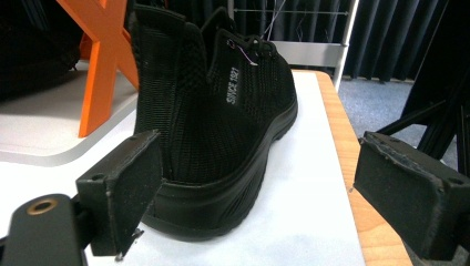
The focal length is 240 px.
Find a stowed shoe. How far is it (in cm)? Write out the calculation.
Pixel: (220, 105)
Edge pixels: (212, 16), (220, 234)
Apparent span = √((220 − 212)² + (234 − 16)²) = 218 px
True span ≈ 15.6 cm
Distance from the camera = focal length × true span / apparent span = 240 × 15.6 / 218 = 17.2 cm
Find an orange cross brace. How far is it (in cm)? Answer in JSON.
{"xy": [96, 14], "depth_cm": 21.9}
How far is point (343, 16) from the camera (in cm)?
178.9
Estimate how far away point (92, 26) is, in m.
0.21
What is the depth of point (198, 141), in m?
0.13
